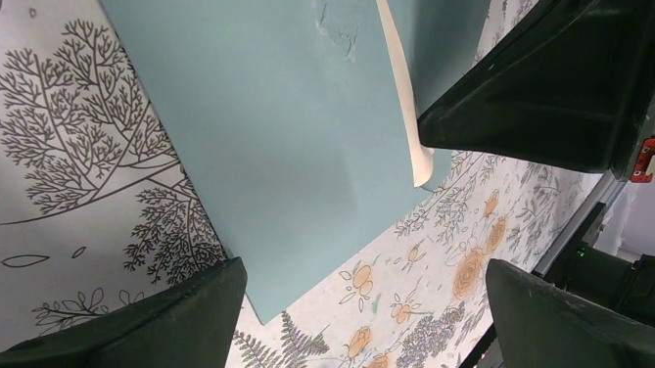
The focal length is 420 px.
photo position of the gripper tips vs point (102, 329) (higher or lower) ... higher
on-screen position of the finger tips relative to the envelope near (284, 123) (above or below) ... below
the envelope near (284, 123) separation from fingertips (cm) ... 5.7
